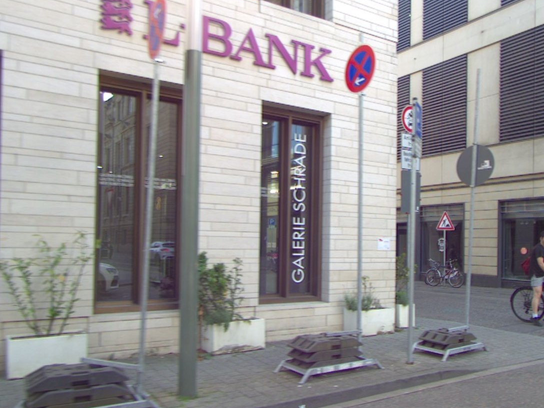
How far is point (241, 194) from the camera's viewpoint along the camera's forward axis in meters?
7.33

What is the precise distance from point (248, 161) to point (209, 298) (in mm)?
2030

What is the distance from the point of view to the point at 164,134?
10916mm

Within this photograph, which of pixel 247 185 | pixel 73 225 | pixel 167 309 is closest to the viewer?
pixel 73 225

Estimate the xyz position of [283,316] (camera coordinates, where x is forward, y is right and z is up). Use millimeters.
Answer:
(7601, 185, -1687)

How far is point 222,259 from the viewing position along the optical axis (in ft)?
23.4

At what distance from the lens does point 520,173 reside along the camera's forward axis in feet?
63.9

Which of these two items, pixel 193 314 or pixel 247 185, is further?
pixel 247 185

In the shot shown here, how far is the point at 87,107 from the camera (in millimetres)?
6206

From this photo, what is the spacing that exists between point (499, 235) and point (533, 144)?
367 cm

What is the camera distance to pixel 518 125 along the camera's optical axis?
19586 millimetres

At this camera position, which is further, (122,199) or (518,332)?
(122,199)

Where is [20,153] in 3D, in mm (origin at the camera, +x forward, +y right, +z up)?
(5864, -2957, 569)

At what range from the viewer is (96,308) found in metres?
6.33

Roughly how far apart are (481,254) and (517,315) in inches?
450

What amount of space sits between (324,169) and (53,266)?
14.5 ft

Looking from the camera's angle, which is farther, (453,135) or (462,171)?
(453,135)

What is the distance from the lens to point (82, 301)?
6081mm

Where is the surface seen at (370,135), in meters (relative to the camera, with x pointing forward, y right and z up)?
(8.72, 1.72, 1.14)

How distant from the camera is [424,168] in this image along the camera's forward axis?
923 inches

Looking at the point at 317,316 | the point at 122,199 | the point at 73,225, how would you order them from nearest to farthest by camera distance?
the point at 73,225
the point at 317,316
the point at 122,199

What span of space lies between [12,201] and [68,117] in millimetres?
1177

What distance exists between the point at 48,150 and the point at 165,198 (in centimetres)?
1119
